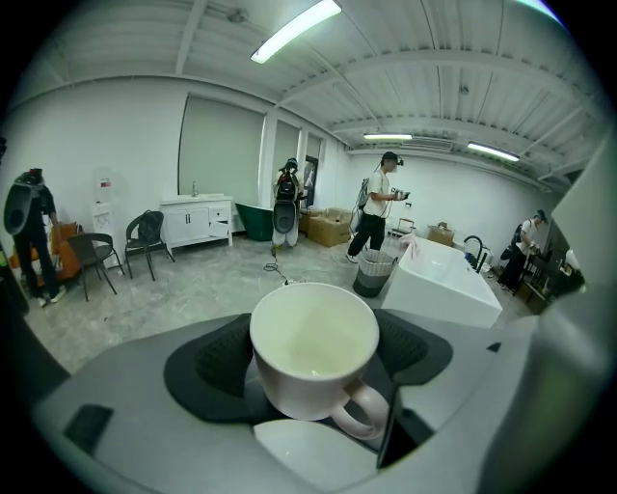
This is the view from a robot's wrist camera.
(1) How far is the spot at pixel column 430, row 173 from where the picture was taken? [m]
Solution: 3.24 meters
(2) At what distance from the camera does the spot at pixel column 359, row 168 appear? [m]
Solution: 4.60 meters
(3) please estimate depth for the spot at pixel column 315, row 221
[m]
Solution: 2.84 meters
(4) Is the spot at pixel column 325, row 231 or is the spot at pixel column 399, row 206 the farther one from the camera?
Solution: The spot at pixel column 399, row 206
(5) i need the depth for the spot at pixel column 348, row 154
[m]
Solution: 4.62 meters
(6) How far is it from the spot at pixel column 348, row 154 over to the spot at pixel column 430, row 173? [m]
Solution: 2.76 meters
